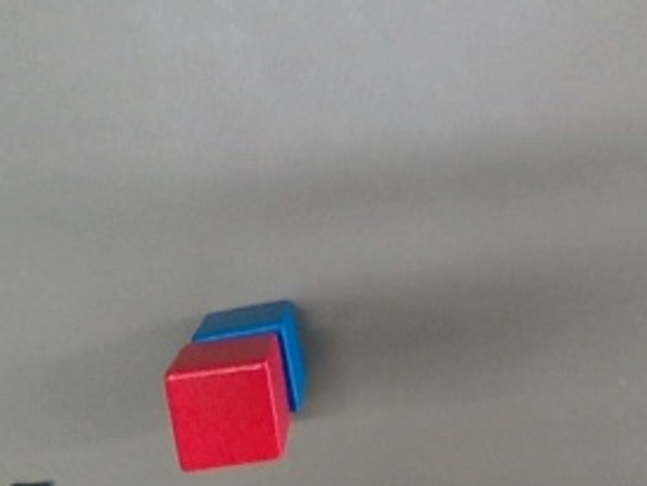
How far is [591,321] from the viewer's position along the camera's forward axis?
20.51 inches

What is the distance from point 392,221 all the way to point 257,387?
133 millimetres

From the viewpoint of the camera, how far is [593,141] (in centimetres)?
50.2

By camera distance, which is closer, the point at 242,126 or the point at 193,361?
the point at 193,361

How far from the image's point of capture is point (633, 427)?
20.91 inches

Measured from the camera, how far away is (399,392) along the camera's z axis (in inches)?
21.00

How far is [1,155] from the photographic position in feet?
1.703

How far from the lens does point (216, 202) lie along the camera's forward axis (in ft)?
1.701

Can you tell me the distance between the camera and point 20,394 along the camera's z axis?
1.783 ft

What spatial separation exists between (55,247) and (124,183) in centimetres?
5.3

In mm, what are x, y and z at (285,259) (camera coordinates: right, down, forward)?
(-21, 9, 522)

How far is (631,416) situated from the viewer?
530 millimetres

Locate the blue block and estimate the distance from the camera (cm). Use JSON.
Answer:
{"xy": [250, 318], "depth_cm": 50.1}

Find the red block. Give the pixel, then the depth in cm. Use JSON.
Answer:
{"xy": [226, 401], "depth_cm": 43.5}

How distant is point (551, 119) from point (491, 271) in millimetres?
92

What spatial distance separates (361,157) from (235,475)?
7.80 inches

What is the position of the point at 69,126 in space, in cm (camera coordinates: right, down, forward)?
(-13.9, -6.5, 51.4)

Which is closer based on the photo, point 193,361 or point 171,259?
point 193,361
